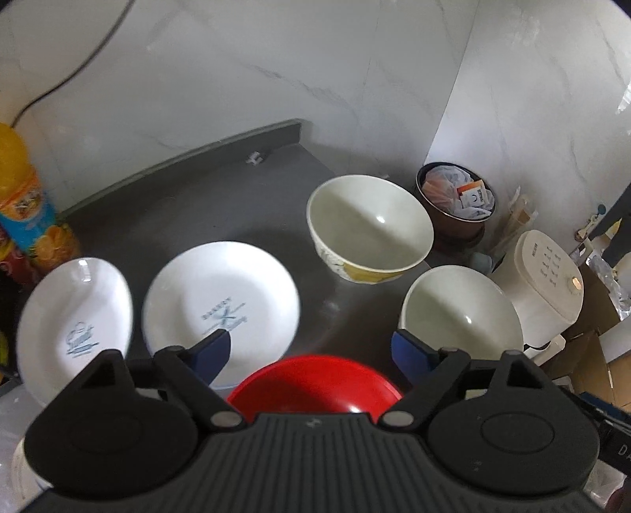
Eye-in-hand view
What's the distance to point (307, 372) from the camera position? [cm]
Answer: The distance between the lens and point (307, 372) is 23.3 cm.
What's the z-distance of point (389, 359) from the camera? [cm]
Answer: From the viewpoint of this photo, point (389, 359) is 31.0 cm away.
Farther one, point (391, 331) or point (435, 192)?
Answer: Looking at point (391, 331) and point (435, 192), the one further back is point (435, 192).
